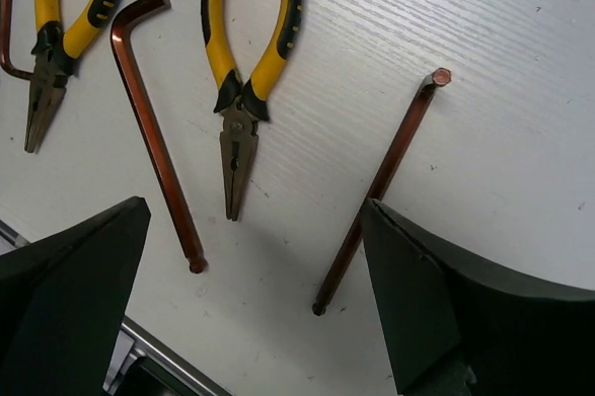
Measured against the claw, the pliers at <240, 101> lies left.
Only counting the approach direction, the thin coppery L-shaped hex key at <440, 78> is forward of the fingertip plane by 6 cm.
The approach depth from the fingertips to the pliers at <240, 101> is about 9 cm.
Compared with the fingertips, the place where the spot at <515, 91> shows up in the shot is higher.
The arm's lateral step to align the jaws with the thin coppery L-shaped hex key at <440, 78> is 8 cm right.
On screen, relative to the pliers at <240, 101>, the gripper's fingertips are lower.
